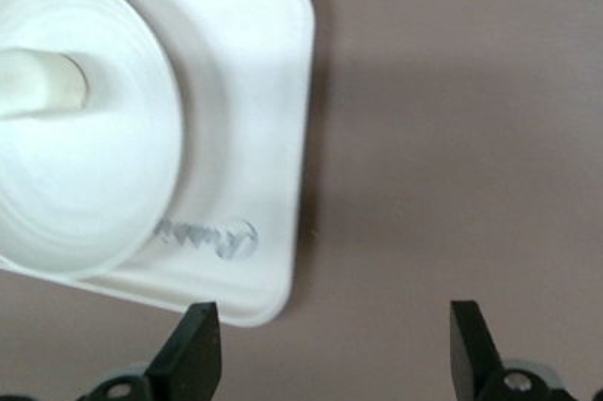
How far is the spot @ (27, 81) from the end effector fingertips (cm)? Return JSON. Answer: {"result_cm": 27.5}
How far is the plate @ (46, 203) from my fingertips (cm)? Return JSON. Answer: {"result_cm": 31.3}
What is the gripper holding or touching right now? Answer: The gripper doesn't appear to be holding anything, as the space between its jaws is empty.
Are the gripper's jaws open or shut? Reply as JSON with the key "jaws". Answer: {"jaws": "open"}
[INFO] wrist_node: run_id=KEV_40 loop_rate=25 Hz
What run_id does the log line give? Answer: The run_id in the log line is KEV_40.
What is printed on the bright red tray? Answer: The tray is white, not red, and it has a faint grey marking near its corner.
